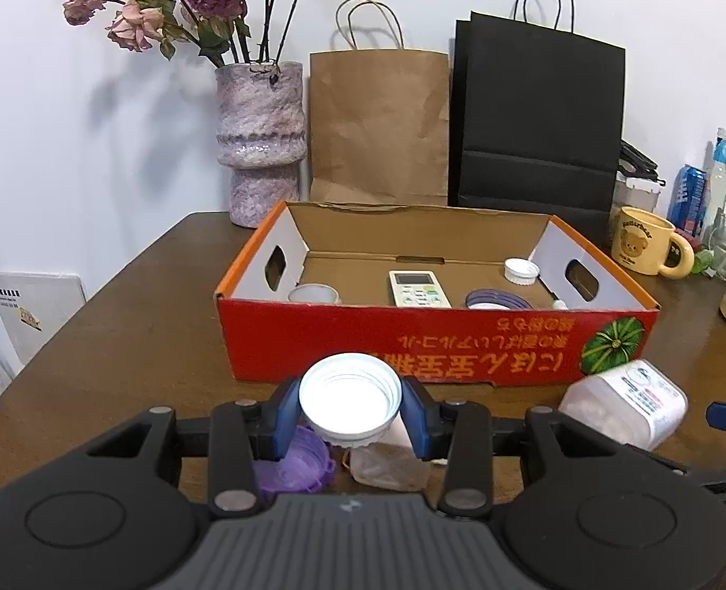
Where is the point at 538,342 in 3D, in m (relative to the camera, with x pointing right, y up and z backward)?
(0.122, -0.033, -0.254)

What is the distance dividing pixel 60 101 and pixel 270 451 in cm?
85.3

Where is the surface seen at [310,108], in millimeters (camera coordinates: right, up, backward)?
(-78, 281, -544)

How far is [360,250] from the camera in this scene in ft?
1.532

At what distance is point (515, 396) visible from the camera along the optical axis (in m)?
0.269

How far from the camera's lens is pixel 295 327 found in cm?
24.8

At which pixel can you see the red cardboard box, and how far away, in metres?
[439,343], 0.253 metres

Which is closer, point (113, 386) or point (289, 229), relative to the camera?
point (113, 386)

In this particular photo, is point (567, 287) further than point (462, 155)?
No

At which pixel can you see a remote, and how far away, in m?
(418,289), 0.364 m

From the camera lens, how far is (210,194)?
2.129 ft

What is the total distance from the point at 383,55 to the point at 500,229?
29.8 cm

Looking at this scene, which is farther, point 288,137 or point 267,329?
point 288,137

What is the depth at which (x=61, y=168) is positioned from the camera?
0.614 meters

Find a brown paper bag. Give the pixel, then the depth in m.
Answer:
(378, 127), 0.528 m

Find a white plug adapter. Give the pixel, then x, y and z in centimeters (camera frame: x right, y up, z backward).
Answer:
(390,464), at (1.4, -8.7, -18.8)

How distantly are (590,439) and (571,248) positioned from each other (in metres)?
0.363

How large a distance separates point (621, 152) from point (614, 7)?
0.289 meters

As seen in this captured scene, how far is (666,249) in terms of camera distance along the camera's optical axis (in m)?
0.451

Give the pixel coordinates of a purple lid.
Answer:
(497,301)

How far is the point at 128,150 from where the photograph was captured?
60.6 cm

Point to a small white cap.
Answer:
[522, 269]

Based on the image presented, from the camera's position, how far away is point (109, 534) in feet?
0.139
